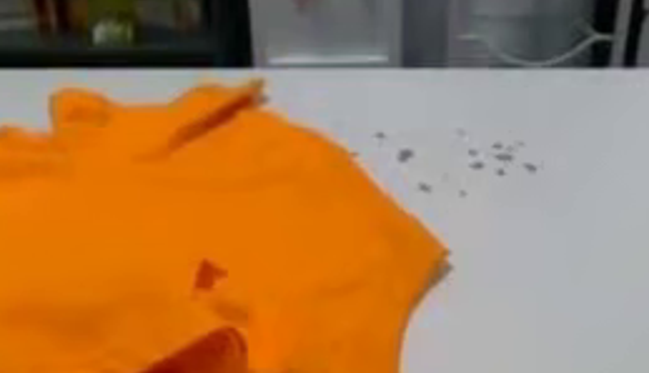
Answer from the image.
Q: Next: depth of the spot at pixel 572,36 minus depth of the spot at pixel 46,151. In centimeters, please.
A: My estimate is 149.0 centimeters.
Q: What's the range from the camera to the spot at pixel 615,98? In centimeters, please.
A: I'd say 53.6 centimeters.
Q: How far away does the spot at pixel 367,53 sit from the point where this was shot? In centimeters, please.
A: 167.4 centimeters.
Q: If I'm looking through this camera, how far away is the spot at pixel 96,23? In centimeters, please.
A: Maybe 185.4 centimeters.
Q: What is the depth value of the spot at pixel 38,126? In centimeters, please.
A: Somewhere near 52.2 centimeters.
Q: camera to the spot at pixel 627,123 distance pls
In centimeters, please.
A: It's about 49.8 centimeters away.
Q: Measure the spot at pixel 38,126 to the spot at pixel 572,36, straight line. In centimeters, please.
A: The distance is about 165.8 centimeters.
Q: What's the length of the vector from the spot at pixel 615,98 to the spot at pixel 627,123? In centimeters, please.
A: The distance is about 4.3 centimeters.
